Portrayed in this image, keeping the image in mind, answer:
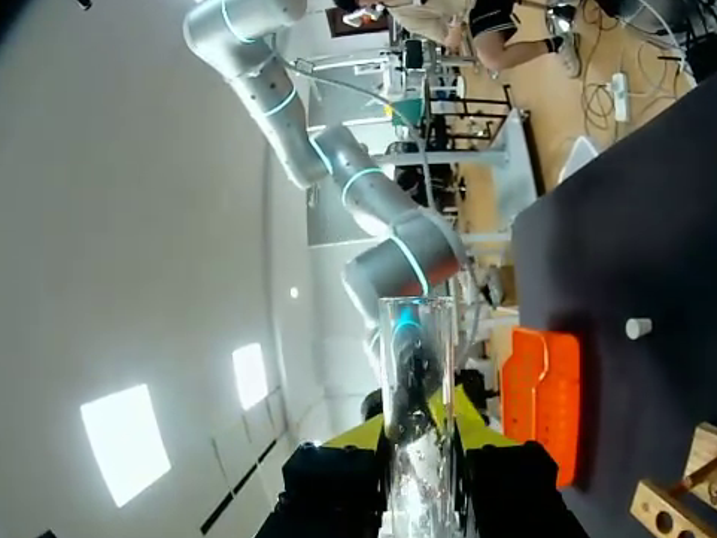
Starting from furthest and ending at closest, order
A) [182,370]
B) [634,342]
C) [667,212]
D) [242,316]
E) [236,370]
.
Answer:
[242,316] > [236,370] > [182,370] > [634,342] > [667,212]

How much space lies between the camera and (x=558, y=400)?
1.179 feet

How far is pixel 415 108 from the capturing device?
2308mm

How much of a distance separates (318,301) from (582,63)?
4.927 meters

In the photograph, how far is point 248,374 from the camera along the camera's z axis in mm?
2935

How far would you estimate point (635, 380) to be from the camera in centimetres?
24.0

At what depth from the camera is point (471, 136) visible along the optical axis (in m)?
2.777

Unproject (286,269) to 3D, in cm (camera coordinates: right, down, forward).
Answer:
(-100.4, -1.1, 436.6)

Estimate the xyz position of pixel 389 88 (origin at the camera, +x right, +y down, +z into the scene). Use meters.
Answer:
(0.311, -2.423, 3.741)

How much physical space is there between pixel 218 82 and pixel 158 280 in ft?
7.001

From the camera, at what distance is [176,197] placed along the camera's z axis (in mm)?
2193

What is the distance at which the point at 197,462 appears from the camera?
1.835m

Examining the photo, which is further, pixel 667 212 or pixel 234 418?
pixel 234 418

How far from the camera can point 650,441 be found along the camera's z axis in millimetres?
193

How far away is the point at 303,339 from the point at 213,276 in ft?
7.447

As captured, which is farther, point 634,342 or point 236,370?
point 236,370

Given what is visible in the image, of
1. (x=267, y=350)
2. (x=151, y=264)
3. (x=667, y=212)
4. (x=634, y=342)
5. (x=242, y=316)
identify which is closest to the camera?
(x=667, y=212)

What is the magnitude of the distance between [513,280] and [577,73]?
1504 millimetres

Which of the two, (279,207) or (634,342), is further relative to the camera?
(279,207)

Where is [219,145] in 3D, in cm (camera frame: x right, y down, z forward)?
(-145.6, -126.6, 285.3)

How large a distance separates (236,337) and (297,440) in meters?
1.675

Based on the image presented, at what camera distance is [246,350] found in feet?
9.865

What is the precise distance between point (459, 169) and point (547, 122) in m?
2.711
